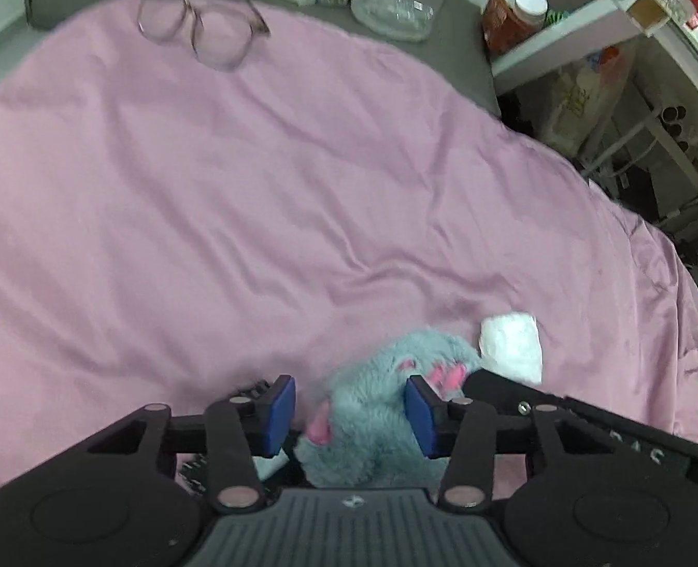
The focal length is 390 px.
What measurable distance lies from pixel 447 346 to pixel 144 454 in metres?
0.139

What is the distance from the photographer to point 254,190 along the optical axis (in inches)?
9.10

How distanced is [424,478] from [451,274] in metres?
0.150

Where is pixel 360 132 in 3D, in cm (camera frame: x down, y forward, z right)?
(-11.5, 28.0, 0.9)

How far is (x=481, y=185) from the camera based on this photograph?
29.6 centimetres

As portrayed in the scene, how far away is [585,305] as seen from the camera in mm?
290

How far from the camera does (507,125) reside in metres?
0.746

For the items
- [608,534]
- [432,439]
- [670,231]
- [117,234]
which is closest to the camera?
[608,534]

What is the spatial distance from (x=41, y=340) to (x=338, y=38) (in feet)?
1.134

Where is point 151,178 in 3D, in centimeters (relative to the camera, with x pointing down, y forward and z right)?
(-6.6, 21.0, -12.2)

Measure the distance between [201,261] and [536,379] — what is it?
0.217 m

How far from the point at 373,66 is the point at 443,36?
0.273 m

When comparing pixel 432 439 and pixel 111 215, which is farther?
pixel 111 215

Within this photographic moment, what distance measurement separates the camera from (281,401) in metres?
0.119

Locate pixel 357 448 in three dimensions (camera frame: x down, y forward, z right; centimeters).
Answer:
(6.5, 14.4, 0.3)

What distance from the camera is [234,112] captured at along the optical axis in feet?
0.815

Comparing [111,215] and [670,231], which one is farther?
[670,231]

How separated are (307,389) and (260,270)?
0.071m

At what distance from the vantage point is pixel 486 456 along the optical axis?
72mm

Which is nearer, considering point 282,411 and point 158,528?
point 158,528

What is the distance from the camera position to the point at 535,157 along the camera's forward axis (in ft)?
1.139

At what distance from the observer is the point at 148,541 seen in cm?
4.3

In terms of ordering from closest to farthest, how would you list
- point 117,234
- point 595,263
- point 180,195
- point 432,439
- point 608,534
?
point 608,534 < point 432,439 < point 117,234 < point 180,195 < point 595,263
